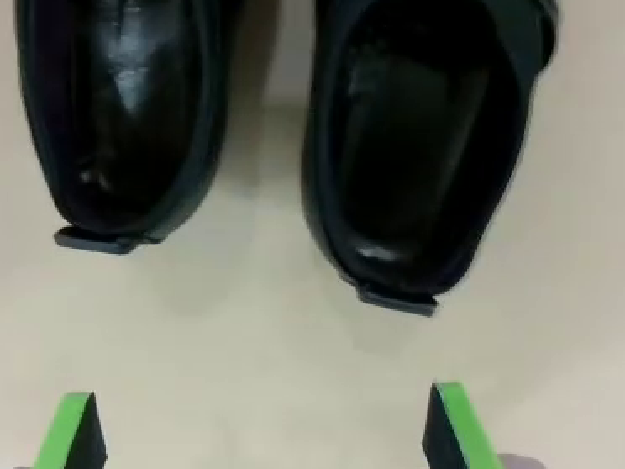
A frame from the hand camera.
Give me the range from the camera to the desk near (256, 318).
31.4 centimeters
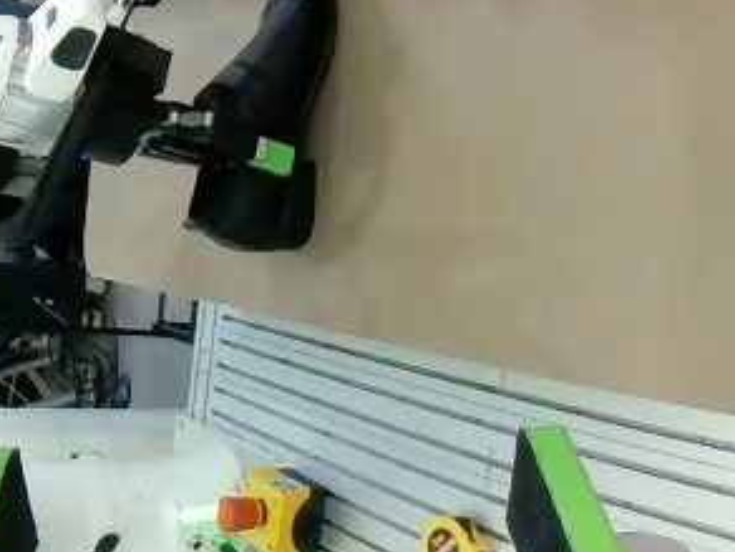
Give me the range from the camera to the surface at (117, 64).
58.2 centimeters
